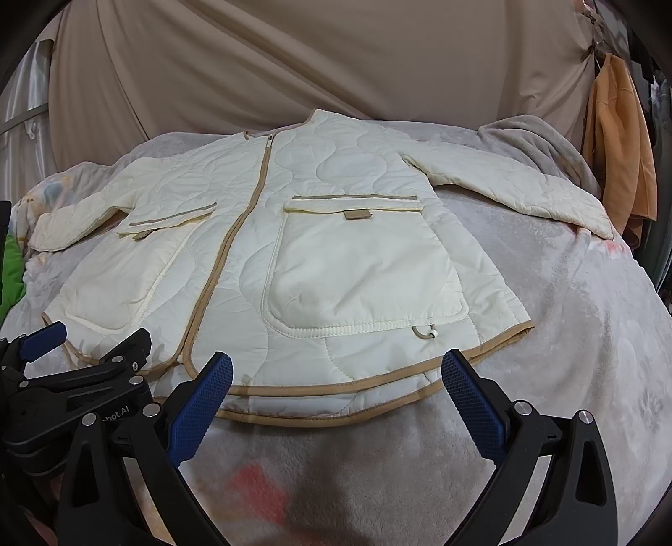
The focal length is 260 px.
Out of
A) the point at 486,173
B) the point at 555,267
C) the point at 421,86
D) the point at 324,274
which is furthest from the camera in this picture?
the point at 421,86

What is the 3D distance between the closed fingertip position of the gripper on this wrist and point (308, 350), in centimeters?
3.2

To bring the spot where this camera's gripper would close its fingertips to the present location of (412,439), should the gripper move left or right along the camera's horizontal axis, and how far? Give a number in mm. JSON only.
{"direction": "right", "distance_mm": 41}

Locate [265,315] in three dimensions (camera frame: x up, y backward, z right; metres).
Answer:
(-0.024, -0.176, -0.051)

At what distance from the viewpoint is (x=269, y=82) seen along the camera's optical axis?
45.4 centimetres

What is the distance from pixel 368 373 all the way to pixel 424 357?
0.038m

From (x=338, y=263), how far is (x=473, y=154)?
0.401m

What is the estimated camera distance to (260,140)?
1.489ft

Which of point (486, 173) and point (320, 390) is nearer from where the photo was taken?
point (320, 390)

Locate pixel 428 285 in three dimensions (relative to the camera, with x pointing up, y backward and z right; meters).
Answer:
(-0.003, -0.190, 0.069)

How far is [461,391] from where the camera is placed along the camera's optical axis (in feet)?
0.287

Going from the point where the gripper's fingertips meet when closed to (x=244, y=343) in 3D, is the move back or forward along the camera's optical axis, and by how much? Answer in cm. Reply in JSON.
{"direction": "forward", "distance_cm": 2.9}

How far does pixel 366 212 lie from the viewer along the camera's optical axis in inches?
10.57

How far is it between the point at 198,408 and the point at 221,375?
0.024 metres

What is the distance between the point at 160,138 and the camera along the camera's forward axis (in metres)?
0.497

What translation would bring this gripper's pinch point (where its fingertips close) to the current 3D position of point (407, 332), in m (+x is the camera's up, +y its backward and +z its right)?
(0.003, -0.033, 0.044)

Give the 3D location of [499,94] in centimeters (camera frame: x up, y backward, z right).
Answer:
(50.1, -45.4, 43.1)

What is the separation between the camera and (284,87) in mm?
471

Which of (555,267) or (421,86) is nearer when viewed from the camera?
(555,267)

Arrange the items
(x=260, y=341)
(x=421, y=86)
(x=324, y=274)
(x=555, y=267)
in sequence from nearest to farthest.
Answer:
(x=260, y=341) → (x=324, y=274) → (x=555, y=267) → (x=421, y=86)

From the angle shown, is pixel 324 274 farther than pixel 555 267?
No

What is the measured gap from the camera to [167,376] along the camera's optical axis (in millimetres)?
141

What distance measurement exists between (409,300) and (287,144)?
396mm

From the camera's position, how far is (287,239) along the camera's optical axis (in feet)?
0.774

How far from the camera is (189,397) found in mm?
71

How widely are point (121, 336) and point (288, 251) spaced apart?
0.554 feet

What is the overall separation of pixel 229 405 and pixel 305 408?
0.148ft
